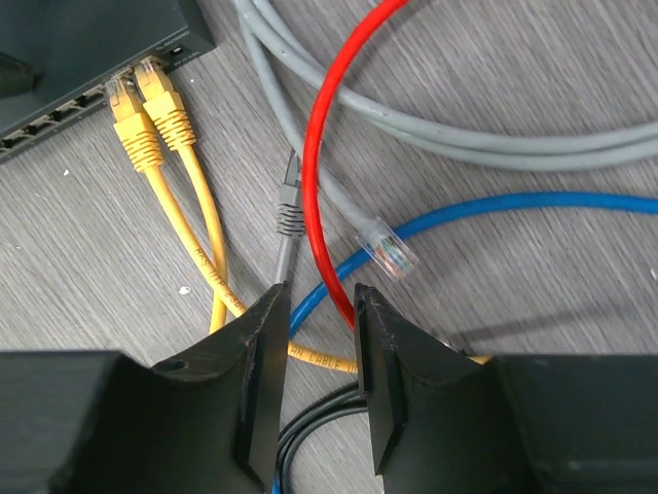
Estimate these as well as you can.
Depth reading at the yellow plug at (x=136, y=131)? 16.5 cm
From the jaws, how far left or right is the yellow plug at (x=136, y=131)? left: 7.8 cm
